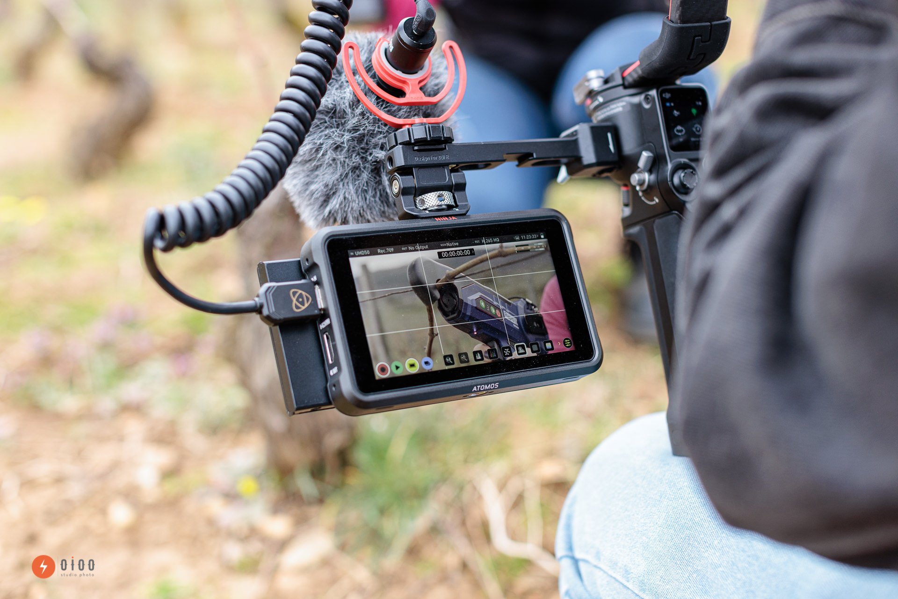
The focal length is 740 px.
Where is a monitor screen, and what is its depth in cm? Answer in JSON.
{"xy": [461, 304], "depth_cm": 37.2}
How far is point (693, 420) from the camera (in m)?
0.26
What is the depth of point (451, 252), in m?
0.37
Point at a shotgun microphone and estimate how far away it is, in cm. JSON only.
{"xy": [354, 144], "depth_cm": 39.0}
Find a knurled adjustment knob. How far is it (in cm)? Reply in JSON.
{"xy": [420, 135], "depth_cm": 36.9}
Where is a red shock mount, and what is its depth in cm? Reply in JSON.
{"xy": [404, 82], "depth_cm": 37.9}
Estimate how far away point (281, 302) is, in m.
0.35
